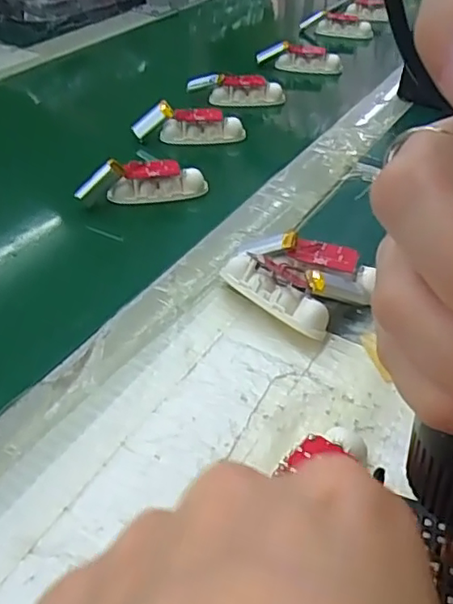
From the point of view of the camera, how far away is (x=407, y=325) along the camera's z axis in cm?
12.5

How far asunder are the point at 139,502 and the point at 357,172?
0.936 ft

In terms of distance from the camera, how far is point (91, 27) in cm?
69.5

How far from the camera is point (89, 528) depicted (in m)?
0.22

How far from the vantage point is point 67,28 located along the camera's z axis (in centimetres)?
69.1

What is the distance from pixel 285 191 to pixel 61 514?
248 mm

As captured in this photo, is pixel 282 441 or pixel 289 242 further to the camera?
pixel 289 242

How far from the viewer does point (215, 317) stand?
0.30 m

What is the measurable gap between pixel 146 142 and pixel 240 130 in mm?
75

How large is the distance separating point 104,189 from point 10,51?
1.100 ft

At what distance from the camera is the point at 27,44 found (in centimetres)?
66.9

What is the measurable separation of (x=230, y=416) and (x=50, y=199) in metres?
0.73

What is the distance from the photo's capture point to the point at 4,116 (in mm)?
781

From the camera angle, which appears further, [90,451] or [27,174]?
[27,174]

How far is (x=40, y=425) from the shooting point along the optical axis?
250 mm

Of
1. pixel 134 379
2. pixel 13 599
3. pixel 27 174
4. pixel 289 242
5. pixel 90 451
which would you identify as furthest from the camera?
pixel 27 174

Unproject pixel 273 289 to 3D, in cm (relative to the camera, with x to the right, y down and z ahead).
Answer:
(2.3, -0.6, 29.5)

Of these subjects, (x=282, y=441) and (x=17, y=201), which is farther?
(x=17, y=201)

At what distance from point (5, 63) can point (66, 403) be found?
1.591 ft

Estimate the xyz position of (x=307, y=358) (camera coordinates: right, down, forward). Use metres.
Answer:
(0.038, 0.026, 0.280)

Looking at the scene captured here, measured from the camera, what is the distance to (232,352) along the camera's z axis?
0.28m

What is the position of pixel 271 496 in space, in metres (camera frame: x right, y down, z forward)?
(0.007, 0.030, 0.095)

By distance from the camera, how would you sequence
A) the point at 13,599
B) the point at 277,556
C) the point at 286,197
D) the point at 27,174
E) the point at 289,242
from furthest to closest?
1. the point at 27,174
2. the point at 286,197
3. the point at 289,242
4. the point at 13,599
5. the point at 277,556
